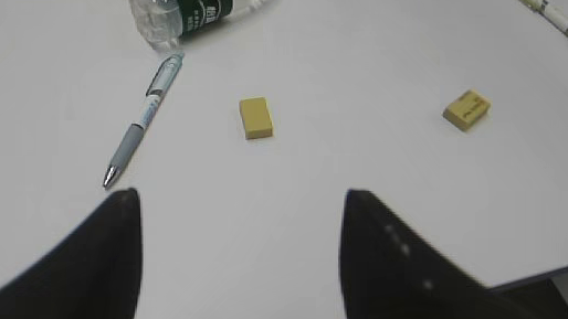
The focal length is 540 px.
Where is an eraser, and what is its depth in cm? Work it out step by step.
Position in the image: (253, 108)
Edge pixels: (243, 121), (269, 115)
Span in pixels = √((269 - 243)² + (121 - 115)²) = 27 px
Actual span ≈ 2.1 cm
Distance = focal length · actual span / span in pixels = 540 · 2.1 / 27 = 42.0 cm
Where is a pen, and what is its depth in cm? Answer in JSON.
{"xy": [167, 72], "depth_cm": 47.2}
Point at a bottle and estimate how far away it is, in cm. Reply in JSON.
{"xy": [175, 2], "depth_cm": 46.5}
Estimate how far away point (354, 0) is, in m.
0.542
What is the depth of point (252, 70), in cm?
47.7
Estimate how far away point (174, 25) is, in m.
0.473
